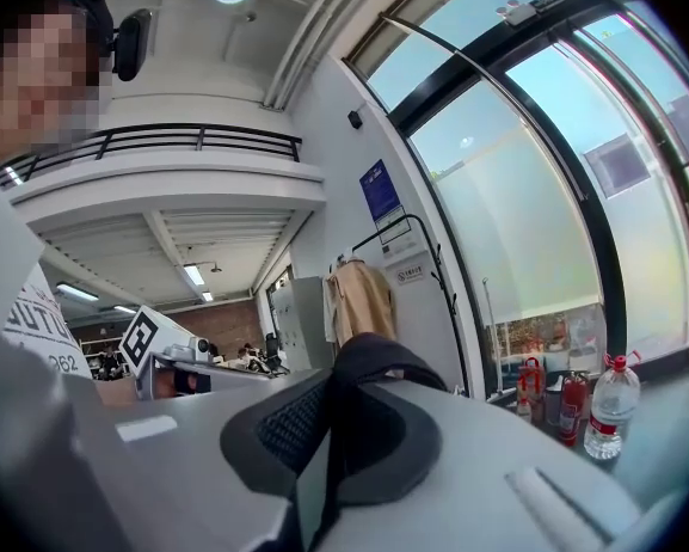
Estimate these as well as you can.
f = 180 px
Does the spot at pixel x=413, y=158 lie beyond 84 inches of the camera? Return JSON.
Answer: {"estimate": false}
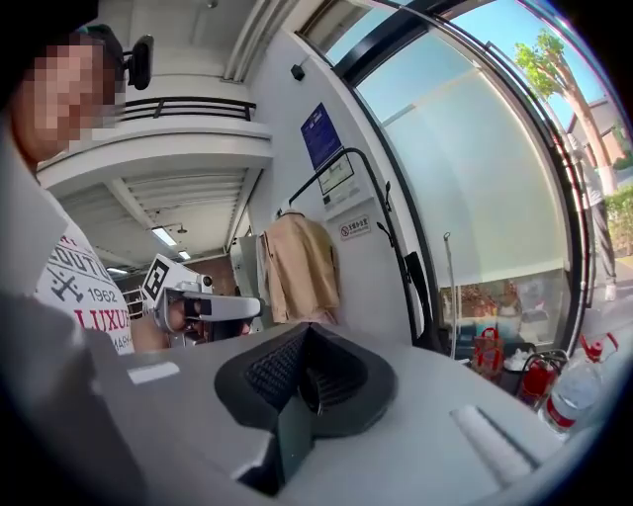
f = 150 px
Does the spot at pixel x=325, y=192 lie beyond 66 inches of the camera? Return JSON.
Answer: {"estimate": false}
